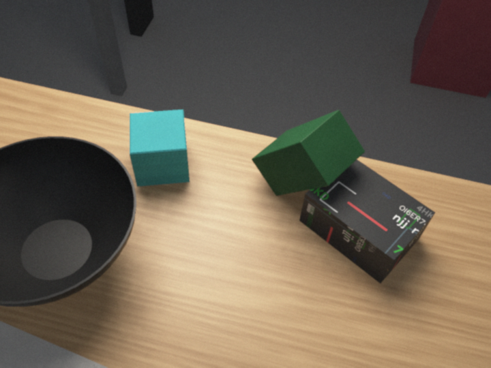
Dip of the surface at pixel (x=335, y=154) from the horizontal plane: 37°
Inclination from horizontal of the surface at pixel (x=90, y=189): 47°
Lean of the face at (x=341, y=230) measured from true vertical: 0°
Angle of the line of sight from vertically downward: 36°
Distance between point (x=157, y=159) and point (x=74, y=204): 7.3 cm
